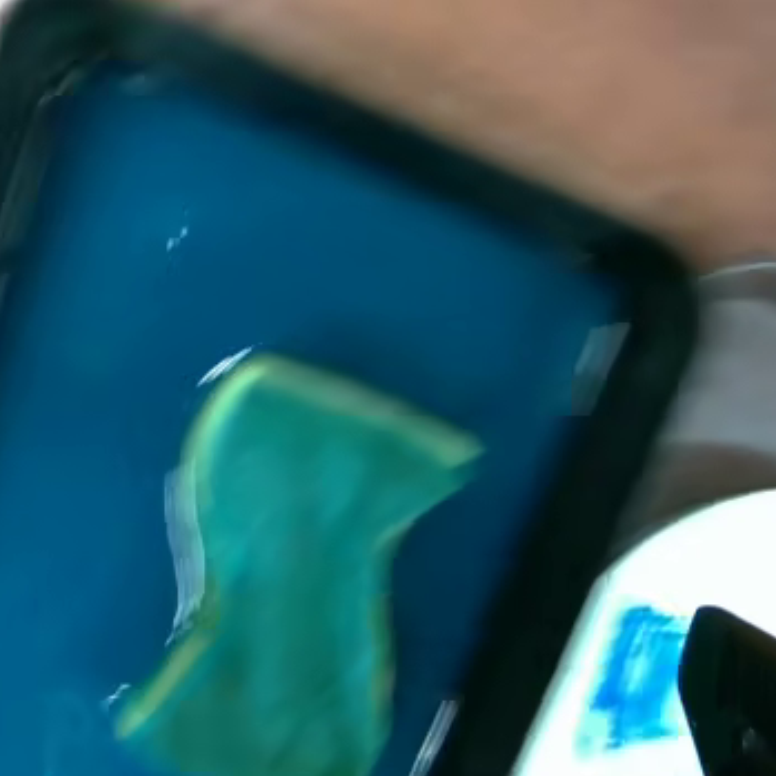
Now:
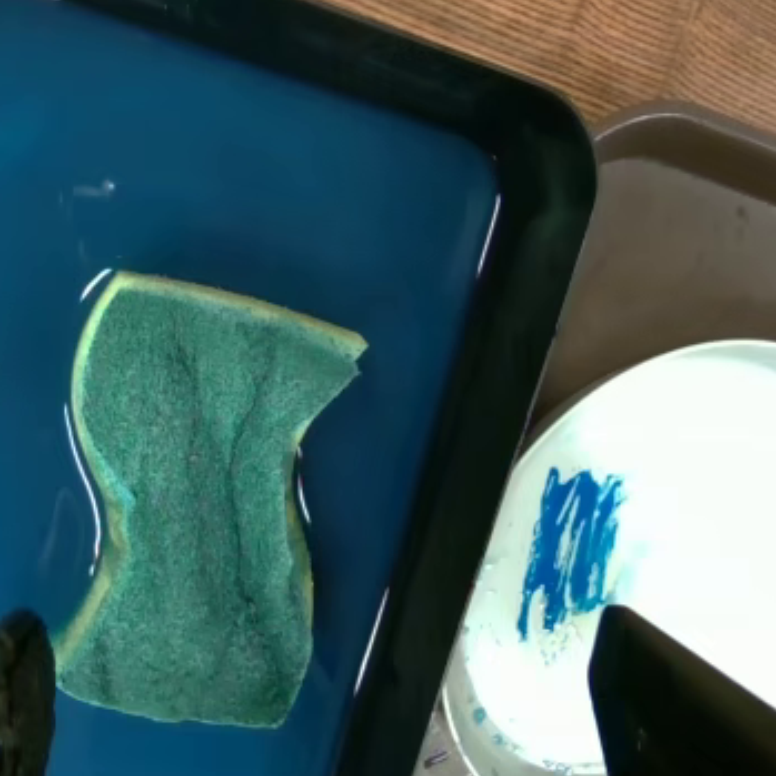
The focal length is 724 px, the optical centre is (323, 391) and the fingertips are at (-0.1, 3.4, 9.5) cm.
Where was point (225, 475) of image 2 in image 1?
[322, 563]
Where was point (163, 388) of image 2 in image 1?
[277, 473]
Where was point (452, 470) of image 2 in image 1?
[535, 581]
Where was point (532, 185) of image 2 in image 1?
[640, 324]
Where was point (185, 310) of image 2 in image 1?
[310, 400]
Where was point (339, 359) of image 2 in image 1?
[444, 466]
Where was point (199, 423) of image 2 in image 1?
[305, 511]
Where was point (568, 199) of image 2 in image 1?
[670, 341]
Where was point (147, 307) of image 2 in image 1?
[275, 396]
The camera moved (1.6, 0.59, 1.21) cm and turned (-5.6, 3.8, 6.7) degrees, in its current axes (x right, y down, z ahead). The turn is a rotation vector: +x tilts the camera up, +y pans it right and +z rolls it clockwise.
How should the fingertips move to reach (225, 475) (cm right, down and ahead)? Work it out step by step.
Match in image 1: (322, 563)
Lens distortion: small
With the camera's turn undone = (322, 563) rotated by (5.6, -3.8, -6.7) degrees = (290, 492)
Disparity in x = 290 − 225 = 65 px
Pixels from centre = 290 − 323 = -33 px
Depth = (focal length × move right − pixels from centre × move ahead) ÷ disparity = (724 × 1.6 − (-33) × 1.21) ÷ 65 = (1158.4 − (-39.93)) ÷ 65 = 1198.33 ÷ 65 = 18.4 cm
Right of the camera = (x − centre x) × depth ÷ focal length = (225 − 323) × 18.4 ÷ 724 = -2.5 cm
Down from the camera = (y − centre y) × depth ÷ focal length = (475 − 391) × 18.4 ÷ 724 = 2.1 cm
Offset = (right, down, depth) − fingertips = (-2.5, 2.1, 18.4) − (-0.1, 3.4, 9.5) = (-2.4, -1.3, 8.9) cm
Is that point where the fingertips would close? no
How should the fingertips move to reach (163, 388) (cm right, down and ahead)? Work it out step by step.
Match in image 1: (277, 473)
Lens distortion: small
With the camera's turn undone = (277, 473) rotated by (5.6, -3.8, -6.7) degrees = (235, 410)
Disparity in x = 235 − 163 = 72 px
Pixels from centre = 235 − 323 = -88 px
Depth = (focal length × move right − pixels from centre × move ahead) ÷ disparity = (724 × 1.6 − (-88) × 1.21) ÷ 72 = (1158.4 − (-106.48)) ÷ 72 = 1264.88 ÷ 72 = 17.6 cm
Right of the camera = (x − centre x) × depth ÷ focal length = (163 − 323) × 17.6 ÷ 724 = -3.9 cm
Down from the camera = (y − centre y) × depth ÷ focal length = (388 − 391) × 17.6 ÷ 724 = -0.1 cm
Offset = (right, down, depth) − fingertips = (-3.9, -0.1, 17.6) − (-0.1, 3.4, 9.5) = (-3.8, -3.5, 8.1) cm
Is that point where the fingertips would close? no
